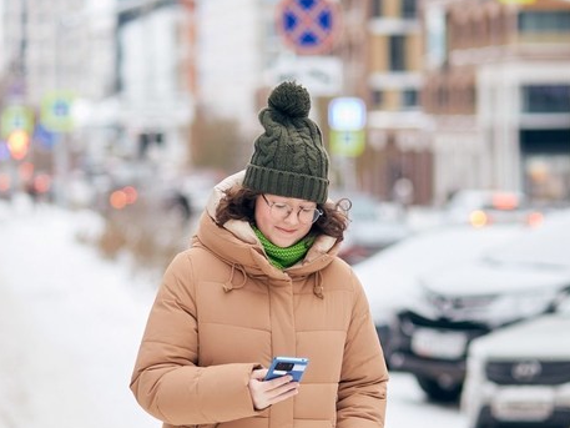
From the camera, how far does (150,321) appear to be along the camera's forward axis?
481 cm

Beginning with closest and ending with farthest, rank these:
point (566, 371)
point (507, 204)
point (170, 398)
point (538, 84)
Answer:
point (170, 398)
point (566, 371)
point (507, 204)
point (538, 84)

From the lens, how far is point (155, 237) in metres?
32.1

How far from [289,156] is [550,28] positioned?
71499 millimetres

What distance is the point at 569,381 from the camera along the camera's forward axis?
12604 mm

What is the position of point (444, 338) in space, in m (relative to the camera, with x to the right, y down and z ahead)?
(1.37, 1.07, 16.32)

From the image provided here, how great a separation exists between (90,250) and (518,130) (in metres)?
38.4

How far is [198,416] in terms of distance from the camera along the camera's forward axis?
462 centimetres

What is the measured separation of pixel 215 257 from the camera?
4.83 metres

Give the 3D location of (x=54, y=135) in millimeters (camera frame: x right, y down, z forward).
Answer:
(-7324, -2493, 60645)

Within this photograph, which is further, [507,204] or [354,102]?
[507,204]

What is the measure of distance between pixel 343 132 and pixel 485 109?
50.4 metres

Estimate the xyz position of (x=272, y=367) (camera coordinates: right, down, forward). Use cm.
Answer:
(-3, 36, 450)

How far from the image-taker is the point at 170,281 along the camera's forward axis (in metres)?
4.80

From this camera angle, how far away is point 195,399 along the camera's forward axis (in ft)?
15.1

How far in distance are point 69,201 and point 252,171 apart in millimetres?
59704

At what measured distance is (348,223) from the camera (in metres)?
5.02

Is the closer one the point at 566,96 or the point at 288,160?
the point at 288,160

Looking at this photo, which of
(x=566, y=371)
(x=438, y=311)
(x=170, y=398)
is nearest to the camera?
(x=170, y=398)

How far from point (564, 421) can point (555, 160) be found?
64369 mm

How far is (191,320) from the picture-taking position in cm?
479

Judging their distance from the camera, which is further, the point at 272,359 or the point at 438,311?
the point at 438,311

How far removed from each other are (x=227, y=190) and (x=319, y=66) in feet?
44.6
